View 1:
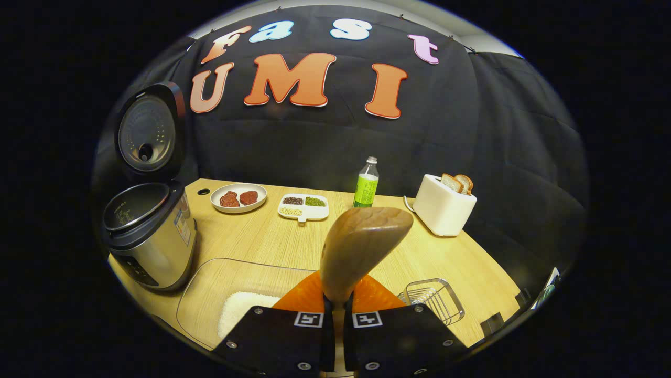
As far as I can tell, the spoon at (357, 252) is 2.7 in from the camera.
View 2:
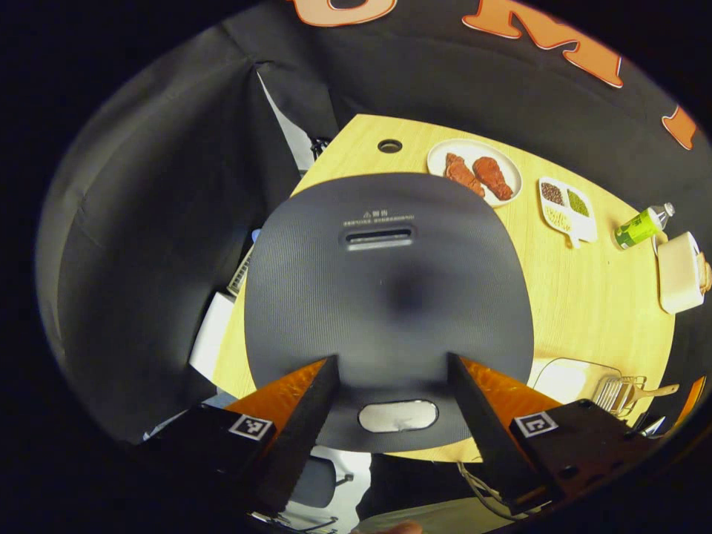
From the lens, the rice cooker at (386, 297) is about 6.5 in away.
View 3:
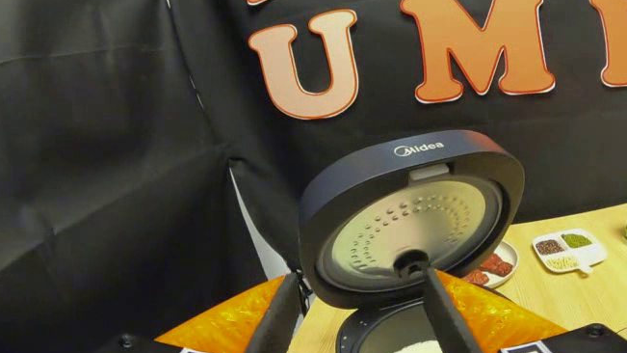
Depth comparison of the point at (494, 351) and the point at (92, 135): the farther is the point at (92, 135).
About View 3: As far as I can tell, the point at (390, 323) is 13.5 in from the camera.
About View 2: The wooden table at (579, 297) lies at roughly 10.9 in from the camera.
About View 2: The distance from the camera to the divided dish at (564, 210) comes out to 13.2 in.
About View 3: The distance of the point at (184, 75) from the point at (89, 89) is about 15.3 in.
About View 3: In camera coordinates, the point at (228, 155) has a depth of 40.7 in.
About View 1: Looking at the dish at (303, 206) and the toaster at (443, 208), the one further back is the dish.
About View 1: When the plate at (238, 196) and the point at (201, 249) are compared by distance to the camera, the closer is the point at (201, 249).
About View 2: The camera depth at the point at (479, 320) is 6.0 in.
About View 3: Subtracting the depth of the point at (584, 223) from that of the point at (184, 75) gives 13.6 in.
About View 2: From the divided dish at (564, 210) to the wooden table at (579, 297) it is 8.3 in.
